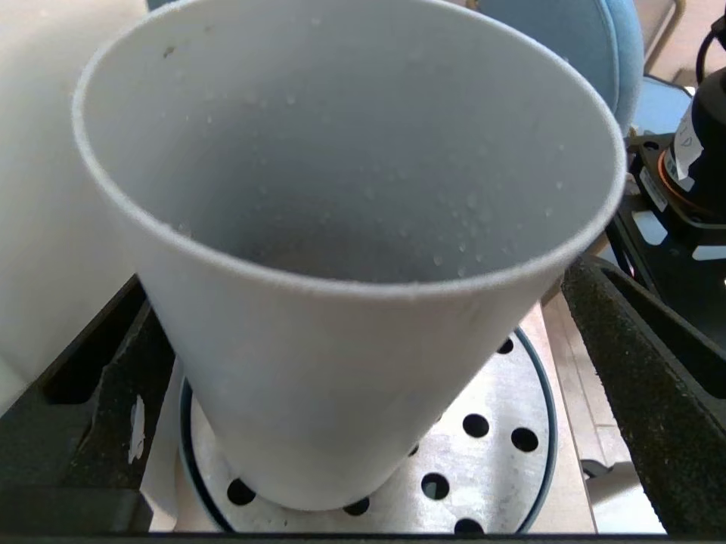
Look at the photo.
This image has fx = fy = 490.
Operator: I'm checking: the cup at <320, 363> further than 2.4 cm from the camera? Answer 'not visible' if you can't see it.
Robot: yes
